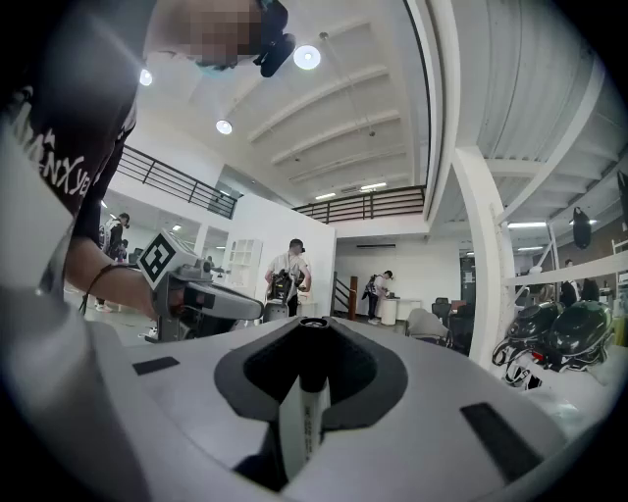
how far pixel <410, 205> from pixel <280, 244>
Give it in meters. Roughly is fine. 3.41m
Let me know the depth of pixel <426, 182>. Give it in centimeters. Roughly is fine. 314cm
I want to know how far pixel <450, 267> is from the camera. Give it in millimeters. 3318mm
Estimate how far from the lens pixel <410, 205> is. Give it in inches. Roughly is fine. 133in
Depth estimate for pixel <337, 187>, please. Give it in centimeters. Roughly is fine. 736cm
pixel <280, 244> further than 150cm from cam Yep
